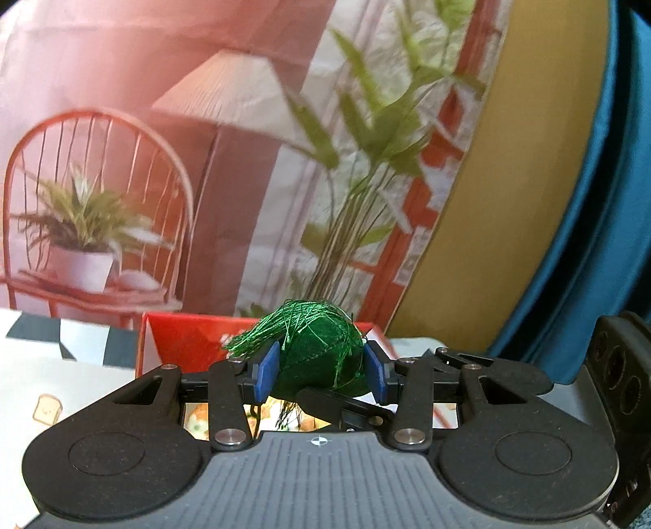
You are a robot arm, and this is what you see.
(1) The spot at pixel (233, 146) closer than the spot at pixel (238, 242)? Answer yes or no.
Solution: Yes.
(2) The spot at pixel (203, 291) further away than the spot at pixel (410, 367)? Answer yes or no.
Solution: Yes.
(3) What's the depth to the spot at pixel (182, 282) (centimetres)?
Solution: 54.6
(4) Measure the spot at pixel (470, 90) to the spot at pixel (238, 242), straight line. Measure in centimetres.
Solution: 58.3
